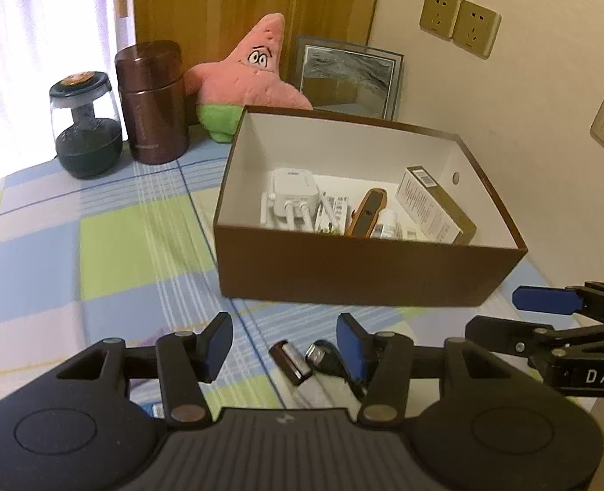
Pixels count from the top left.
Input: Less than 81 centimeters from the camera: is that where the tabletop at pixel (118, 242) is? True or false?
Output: true
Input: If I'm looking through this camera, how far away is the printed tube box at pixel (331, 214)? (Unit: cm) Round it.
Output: 42 centimeters, roughly.
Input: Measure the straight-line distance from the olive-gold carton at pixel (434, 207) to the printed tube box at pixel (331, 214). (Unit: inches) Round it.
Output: roughly 6 inches
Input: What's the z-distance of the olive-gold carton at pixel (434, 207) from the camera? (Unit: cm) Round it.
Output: The camera is 44 centimeters from the olive-gold carton at pixel (434, 207).
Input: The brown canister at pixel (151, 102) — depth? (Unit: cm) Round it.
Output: Approximately 42 centimeters.
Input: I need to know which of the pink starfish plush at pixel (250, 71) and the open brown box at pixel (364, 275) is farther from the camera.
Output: The pink starfish plush, it's more distant.
